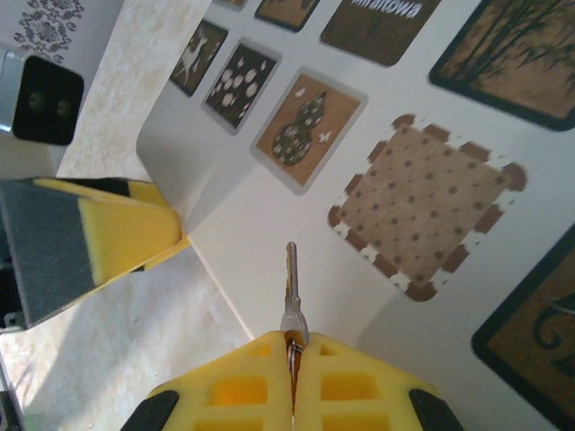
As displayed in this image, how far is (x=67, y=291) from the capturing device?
13.6cm

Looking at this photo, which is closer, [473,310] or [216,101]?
[473,310]

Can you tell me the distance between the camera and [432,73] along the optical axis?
96 mm

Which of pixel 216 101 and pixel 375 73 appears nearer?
pixel 375 73

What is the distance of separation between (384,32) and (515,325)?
0.298 ft

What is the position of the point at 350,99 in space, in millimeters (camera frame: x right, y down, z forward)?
(20, -38, 112)

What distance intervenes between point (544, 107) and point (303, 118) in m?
0.071

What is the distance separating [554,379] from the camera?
6.5 centimetres

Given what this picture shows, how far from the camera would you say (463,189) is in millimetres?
83

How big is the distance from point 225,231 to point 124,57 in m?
0.494

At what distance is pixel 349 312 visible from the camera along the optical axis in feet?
0.308

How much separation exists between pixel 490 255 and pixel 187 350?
0.779 ft

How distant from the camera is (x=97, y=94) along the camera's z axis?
546 millimetres

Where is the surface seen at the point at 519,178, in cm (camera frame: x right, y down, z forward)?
(5.1, -0.9, 7.6)

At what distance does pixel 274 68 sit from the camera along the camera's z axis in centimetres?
14.2

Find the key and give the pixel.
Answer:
(290, 287)

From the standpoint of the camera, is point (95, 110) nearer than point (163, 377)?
No

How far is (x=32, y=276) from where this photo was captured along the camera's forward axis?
137mm
